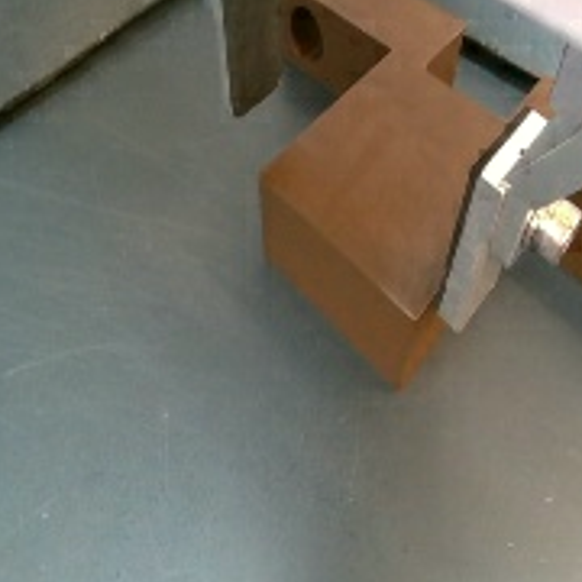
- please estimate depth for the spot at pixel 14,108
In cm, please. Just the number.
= 22.2
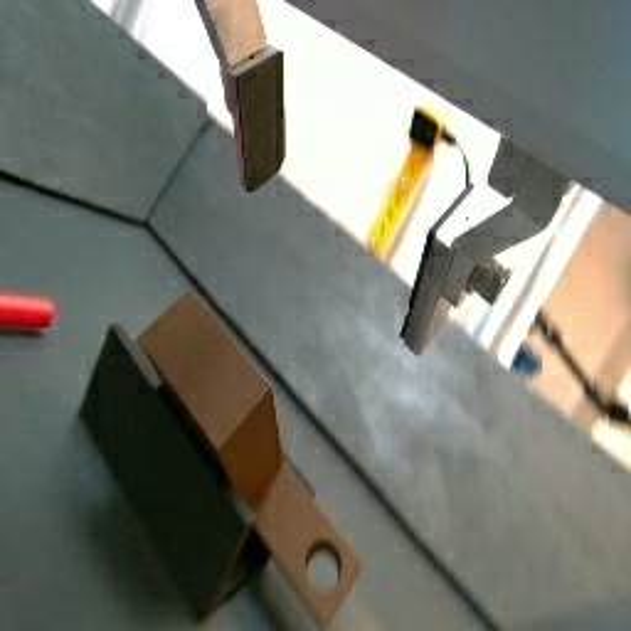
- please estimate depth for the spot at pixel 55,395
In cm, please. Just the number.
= 22.8
